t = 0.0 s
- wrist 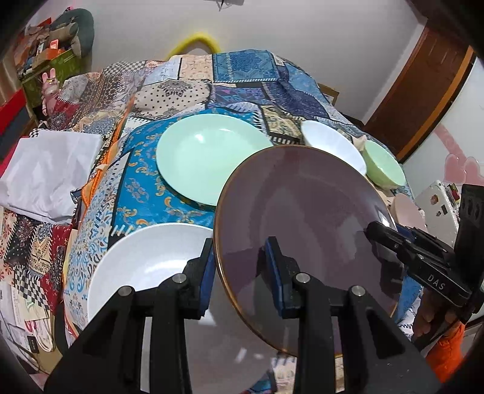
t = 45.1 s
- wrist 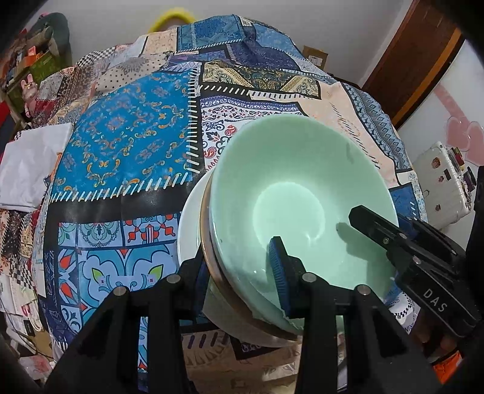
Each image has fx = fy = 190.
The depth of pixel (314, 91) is 12.5 inches.
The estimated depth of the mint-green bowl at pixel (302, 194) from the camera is 6.1 inches.
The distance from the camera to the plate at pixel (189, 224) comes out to 5.8 inches.
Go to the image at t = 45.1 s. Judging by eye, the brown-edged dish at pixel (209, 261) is 3.5 inches from the camera.
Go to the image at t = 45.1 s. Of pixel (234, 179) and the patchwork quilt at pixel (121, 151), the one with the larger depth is the patchwork quilt at pixel (121, 151).
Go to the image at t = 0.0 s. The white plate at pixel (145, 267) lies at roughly 6.3 inches from the camera.
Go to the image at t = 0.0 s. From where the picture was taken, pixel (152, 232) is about 6.9 inches away.
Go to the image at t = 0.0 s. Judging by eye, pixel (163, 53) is 40.9 inches from the camera.
